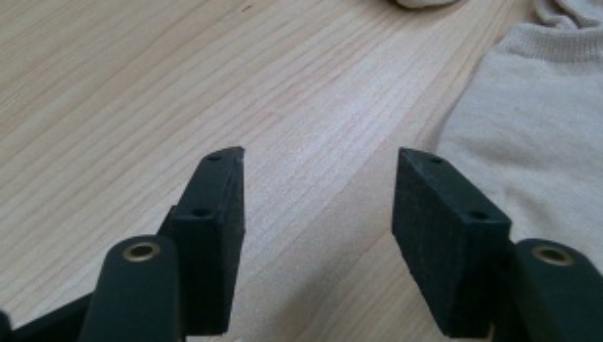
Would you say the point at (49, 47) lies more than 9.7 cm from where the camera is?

yes

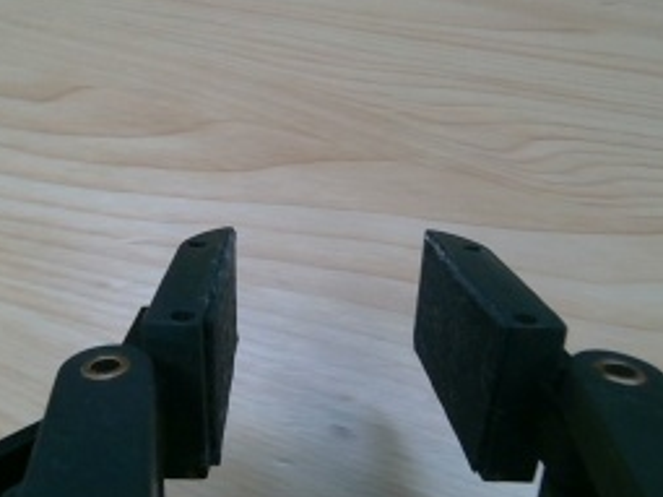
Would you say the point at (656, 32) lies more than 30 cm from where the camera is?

no

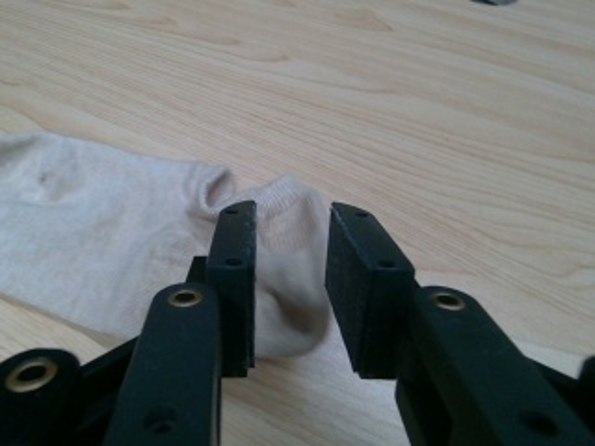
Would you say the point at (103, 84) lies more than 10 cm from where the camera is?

yes

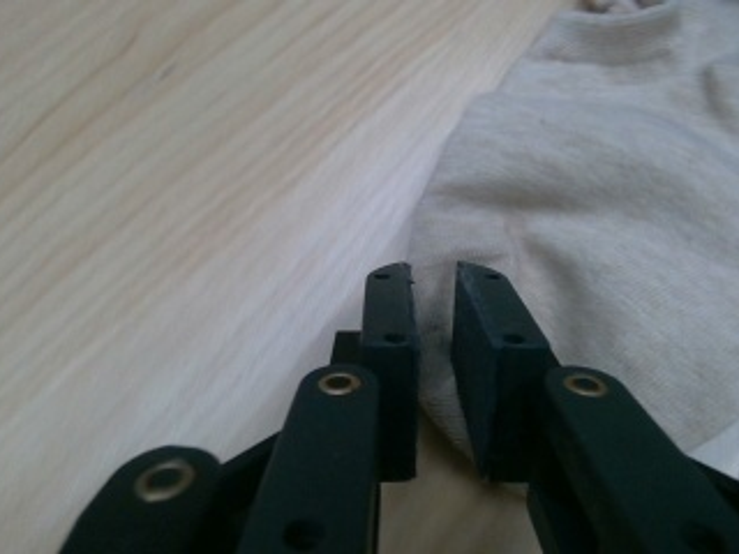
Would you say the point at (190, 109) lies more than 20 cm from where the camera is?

no

